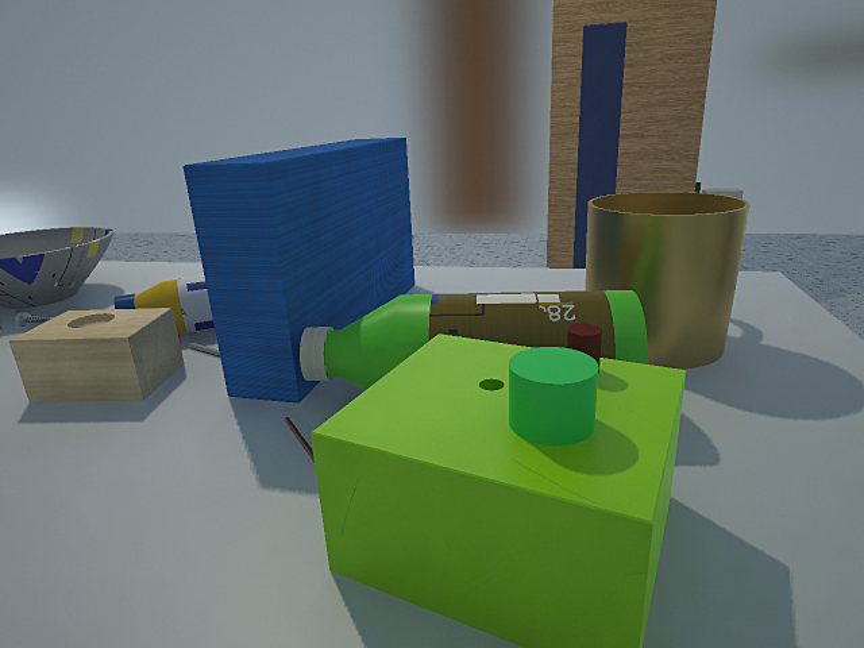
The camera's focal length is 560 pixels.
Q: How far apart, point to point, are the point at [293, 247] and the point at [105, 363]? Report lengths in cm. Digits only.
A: 14
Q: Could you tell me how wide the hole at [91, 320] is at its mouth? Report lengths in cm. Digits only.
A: 3
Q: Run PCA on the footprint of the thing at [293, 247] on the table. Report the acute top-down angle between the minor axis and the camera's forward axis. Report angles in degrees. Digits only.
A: 75
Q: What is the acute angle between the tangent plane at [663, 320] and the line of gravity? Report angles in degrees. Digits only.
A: 2
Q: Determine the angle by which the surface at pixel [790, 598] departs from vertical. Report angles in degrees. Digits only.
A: 90
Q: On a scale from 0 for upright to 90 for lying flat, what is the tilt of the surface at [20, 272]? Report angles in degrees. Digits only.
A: 36
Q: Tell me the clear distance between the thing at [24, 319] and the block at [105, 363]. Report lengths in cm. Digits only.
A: 11
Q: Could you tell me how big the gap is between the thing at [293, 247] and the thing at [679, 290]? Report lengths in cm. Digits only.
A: 16
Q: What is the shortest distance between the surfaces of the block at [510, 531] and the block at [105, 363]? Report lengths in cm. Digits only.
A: 19
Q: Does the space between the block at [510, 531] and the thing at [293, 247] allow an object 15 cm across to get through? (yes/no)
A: No.
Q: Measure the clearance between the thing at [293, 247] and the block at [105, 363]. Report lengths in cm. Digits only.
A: 5
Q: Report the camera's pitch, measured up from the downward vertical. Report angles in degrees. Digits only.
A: 69
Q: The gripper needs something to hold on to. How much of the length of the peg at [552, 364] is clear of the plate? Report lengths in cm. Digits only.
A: 2
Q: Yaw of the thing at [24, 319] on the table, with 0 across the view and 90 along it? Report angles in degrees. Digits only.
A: 10
